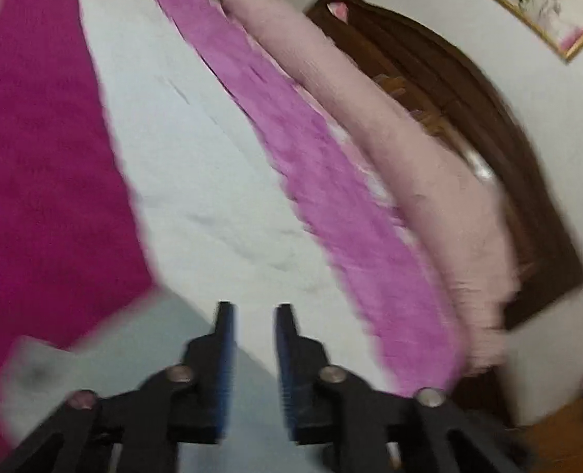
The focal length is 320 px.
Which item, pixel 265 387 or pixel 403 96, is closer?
pixel 265 387

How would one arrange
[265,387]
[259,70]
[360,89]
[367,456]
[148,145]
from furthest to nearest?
[360,89]
[259,70]
[148,145]
[265,387]
[367,456]

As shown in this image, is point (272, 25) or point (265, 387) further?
point (272, 25)

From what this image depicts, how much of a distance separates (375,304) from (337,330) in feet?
0.490

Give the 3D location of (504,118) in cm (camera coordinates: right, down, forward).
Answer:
(100.8, -52.9, 116.1)

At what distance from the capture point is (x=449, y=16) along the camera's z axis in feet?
4.355

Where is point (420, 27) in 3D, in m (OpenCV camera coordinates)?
(0.764, -1.147, 1.394)

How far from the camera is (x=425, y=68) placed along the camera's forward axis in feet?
4.560

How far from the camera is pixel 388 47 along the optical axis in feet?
4.919

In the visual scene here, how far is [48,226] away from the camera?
0.216m

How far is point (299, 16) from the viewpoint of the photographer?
1.260 meters

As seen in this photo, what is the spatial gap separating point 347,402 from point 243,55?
1.001 metres

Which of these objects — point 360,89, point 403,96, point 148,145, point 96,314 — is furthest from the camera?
point 403,96

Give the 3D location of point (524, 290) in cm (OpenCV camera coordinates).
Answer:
(99.7, 22.9, 107.2)

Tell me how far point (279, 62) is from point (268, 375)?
118.0cm

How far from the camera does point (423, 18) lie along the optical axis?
1429mm

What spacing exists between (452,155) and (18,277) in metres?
1.282

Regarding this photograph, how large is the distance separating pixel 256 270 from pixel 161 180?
0.155m

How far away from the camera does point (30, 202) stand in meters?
0.210

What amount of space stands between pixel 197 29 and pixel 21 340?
91.5cm

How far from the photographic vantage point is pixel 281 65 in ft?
3.701

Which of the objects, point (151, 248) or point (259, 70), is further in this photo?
point (259, 70)

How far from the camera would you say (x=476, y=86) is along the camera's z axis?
1.235 m
